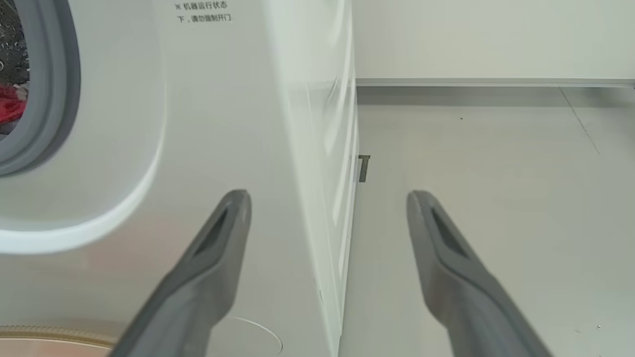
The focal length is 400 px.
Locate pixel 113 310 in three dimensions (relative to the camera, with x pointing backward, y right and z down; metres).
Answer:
(-0.393, -0.200, 0.129)

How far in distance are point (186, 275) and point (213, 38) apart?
0.489ft

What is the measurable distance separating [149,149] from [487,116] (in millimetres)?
723

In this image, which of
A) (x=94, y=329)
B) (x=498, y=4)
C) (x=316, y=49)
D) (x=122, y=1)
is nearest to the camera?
(x=122, y=1)

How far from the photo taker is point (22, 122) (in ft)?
0.87

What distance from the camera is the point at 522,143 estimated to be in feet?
2.42

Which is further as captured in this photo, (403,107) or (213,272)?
(403,107)

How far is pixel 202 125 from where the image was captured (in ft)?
0.76

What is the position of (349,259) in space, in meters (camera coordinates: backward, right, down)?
(-0.570, 0.044, 0.114)

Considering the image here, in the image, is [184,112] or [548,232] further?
[548,232]

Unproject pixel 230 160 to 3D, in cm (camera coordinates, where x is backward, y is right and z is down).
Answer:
(-24.8, -5.4, -1.1)

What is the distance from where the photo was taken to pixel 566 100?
0.83 m

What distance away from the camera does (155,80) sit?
23.0cm

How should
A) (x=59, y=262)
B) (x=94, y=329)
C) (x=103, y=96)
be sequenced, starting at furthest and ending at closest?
(x=94, y=329) → (x=59, y=262) → (x=103, y=96)

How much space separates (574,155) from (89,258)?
2.462 feet

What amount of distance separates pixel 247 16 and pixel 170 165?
0.375 ft

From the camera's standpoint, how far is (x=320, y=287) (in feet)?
1.09

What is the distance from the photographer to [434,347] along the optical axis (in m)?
0.47

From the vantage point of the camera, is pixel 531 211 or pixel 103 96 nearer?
pixel 103 96

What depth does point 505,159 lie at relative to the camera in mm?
708

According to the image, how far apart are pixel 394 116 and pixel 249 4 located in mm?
683

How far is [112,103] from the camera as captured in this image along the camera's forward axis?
24.9cm

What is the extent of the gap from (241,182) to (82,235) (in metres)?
0.16
